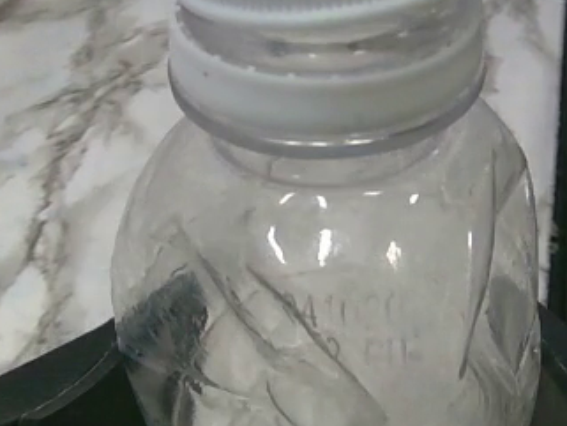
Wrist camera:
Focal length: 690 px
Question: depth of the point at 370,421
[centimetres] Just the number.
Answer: 7.4

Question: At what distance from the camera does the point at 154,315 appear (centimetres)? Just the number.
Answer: 8.8

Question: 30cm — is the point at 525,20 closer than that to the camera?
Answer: no

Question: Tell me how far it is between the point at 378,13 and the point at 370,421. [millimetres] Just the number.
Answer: 43

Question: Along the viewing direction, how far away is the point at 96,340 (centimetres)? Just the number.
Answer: 11.1

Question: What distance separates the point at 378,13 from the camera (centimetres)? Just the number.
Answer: 5.3

